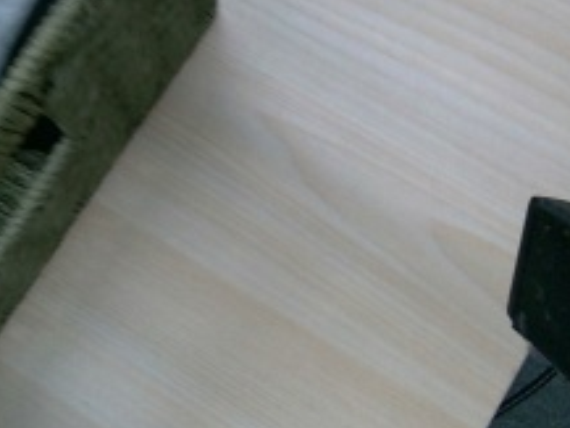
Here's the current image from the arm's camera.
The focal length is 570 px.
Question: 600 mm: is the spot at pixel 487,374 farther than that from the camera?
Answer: No.

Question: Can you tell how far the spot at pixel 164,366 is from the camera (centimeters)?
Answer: ~24 cm.

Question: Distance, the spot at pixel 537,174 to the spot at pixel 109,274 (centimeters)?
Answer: ~19 cm.

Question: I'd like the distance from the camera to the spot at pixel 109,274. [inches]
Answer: ~9 in.

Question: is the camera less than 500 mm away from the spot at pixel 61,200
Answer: Yes.

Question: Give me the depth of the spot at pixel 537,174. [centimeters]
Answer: ~26 cm.

